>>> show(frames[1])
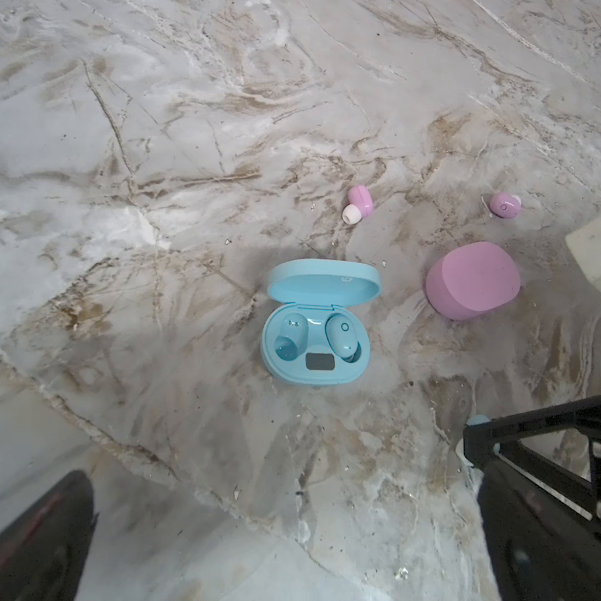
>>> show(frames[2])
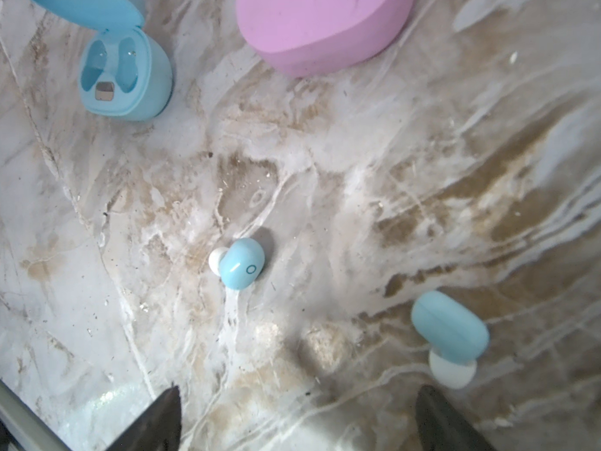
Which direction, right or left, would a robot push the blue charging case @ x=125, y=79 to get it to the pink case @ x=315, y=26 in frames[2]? Right
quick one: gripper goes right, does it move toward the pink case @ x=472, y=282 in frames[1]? Yep
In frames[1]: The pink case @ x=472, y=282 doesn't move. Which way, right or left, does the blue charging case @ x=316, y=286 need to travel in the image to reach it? Right
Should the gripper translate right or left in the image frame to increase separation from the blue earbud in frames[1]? Left
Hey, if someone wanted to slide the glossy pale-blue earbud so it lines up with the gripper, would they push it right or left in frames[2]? Right
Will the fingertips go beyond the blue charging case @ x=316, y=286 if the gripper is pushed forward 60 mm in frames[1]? Nope
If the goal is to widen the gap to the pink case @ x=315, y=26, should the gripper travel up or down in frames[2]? Down
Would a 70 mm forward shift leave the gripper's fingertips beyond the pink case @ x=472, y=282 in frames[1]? Nope
